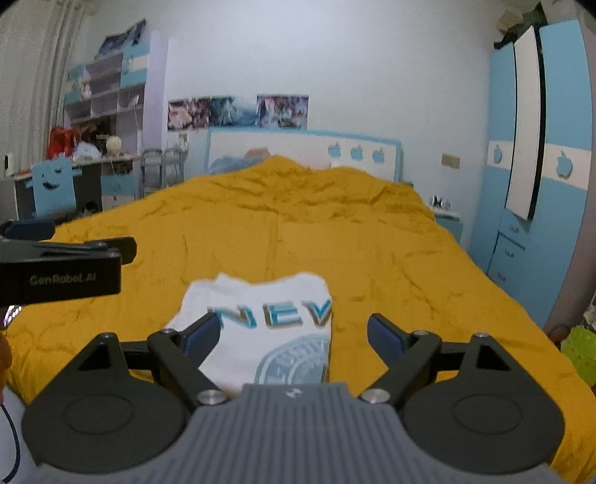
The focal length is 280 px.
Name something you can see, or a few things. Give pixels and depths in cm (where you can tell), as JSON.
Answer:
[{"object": "big yellow blanket", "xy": [335, 242], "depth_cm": 89.4}, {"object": "small white shirt", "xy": [268, 328], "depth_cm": 39.9}, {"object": "blue wardrobe", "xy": [540, 179]}]

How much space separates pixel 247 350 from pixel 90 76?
3249 mm

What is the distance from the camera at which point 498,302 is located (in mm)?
545

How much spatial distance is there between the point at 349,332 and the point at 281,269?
0.980 ft

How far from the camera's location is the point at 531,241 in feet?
4.33

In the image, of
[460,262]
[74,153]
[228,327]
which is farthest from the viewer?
[74,153]

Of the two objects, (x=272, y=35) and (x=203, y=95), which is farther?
(x=203, y=95)

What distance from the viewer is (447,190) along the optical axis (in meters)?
2.10

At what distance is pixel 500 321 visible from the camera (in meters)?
0.47

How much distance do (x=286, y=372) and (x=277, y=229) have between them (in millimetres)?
741

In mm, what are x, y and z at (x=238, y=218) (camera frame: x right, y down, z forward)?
(-241, -140, 1144)

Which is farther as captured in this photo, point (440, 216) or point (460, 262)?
point (440, 216)

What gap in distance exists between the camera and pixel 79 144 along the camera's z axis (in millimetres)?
1941

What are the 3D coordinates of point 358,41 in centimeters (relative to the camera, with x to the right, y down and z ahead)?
(50.9, -172.4, 176.8)

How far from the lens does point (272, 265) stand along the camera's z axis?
717 millimetres

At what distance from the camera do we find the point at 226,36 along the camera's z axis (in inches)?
73.76

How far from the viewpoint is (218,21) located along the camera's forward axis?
5.947 feet

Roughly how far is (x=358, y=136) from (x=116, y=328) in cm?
211.6
